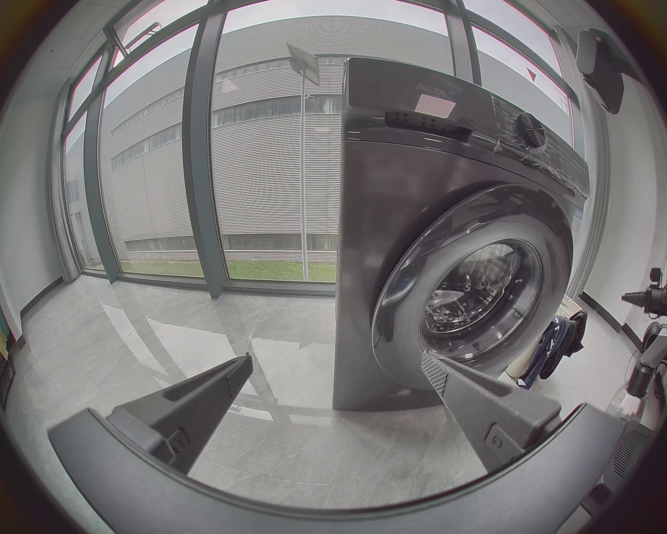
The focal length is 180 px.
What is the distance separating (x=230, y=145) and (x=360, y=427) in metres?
1.415

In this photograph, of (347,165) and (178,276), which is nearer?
(347,165)

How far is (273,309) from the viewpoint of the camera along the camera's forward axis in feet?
3.285

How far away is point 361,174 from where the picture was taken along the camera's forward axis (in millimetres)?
211

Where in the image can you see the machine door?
[479, 292]

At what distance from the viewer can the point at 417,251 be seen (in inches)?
8.51

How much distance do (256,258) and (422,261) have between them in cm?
108.1

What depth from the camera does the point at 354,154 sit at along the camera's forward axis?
7.87 inches

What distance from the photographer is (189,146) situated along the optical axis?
2.212 ft

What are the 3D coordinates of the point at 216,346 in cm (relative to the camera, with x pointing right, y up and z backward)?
(-54.7, -37.7, -72.0)

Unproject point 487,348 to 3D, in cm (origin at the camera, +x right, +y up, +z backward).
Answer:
(37.9, -20.0, -33.5)

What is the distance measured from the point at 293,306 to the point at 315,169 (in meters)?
0.774

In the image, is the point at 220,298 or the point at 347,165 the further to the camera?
the point at 220,298

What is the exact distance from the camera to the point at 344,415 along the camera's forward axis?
0.495m

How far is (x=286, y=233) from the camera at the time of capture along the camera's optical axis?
3.404 feet

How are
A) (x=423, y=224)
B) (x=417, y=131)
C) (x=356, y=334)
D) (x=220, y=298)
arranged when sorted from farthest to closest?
(x=220, y=298) > (x=356, y=334) > (x=423, y=224) > (x=417, y=131)

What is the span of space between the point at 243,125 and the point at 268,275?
922 millimetres

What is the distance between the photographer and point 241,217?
3.268 feet
